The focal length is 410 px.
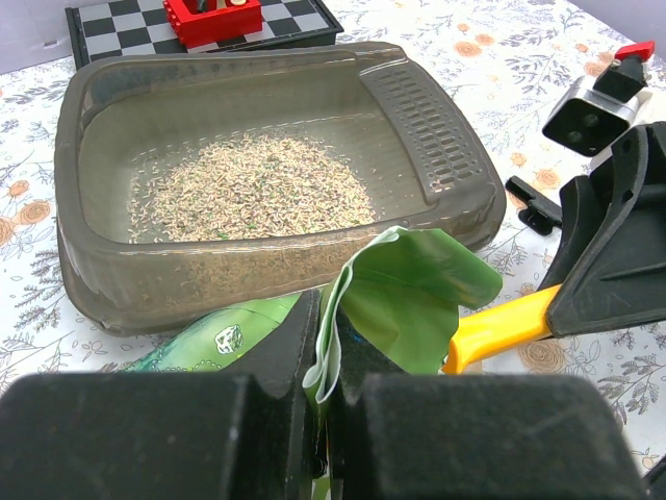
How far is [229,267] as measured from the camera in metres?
0.26

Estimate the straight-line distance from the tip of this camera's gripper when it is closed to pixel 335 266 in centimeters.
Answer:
13.4

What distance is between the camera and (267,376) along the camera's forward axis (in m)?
0.08

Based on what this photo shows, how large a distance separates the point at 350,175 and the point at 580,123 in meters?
0.21

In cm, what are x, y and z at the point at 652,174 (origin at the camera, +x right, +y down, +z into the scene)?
(17.4, -4.2, 21.4)

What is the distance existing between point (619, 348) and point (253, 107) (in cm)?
42.1

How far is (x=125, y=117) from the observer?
0.40 metres

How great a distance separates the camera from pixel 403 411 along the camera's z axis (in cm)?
3.6

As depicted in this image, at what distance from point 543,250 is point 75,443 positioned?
0.44 metres

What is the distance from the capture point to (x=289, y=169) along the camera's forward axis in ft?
1.34

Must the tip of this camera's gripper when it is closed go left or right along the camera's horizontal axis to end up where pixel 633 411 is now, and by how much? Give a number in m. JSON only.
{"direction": "right", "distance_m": 0.026}

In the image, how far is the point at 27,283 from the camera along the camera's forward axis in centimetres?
35.2

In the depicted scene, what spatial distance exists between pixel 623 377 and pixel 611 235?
201 mm

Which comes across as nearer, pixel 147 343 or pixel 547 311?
pixel 547 311

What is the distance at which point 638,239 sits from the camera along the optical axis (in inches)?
8.12

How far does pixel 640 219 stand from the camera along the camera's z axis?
0.688ft

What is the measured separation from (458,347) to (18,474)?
0.626 feet

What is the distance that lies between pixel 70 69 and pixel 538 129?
0.58 meters

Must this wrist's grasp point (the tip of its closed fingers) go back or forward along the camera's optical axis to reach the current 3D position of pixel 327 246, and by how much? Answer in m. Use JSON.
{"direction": "forward", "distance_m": 0.126}

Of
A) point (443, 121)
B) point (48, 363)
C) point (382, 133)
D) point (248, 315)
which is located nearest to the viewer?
point (248, 315)

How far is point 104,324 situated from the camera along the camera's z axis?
0.27 m

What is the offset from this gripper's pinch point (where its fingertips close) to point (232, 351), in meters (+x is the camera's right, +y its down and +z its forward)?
(-0.054, 0.040, 0.094)

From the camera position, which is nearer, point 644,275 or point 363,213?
point 644,275

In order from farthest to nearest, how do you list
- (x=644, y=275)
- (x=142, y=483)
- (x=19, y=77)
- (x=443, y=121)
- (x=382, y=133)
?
(x=19, y=77) → (x=382, y=133) → (x=443, y=121) → (x=644, y=275) → (x=142, y=483)

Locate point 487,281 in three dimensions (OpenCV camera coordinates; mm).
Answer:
(60, 10, 149)

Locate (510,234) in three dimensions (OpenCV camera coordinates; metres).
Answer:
(0.186, -0.019, 0.408)

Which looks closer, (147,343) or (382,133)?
(147,343)
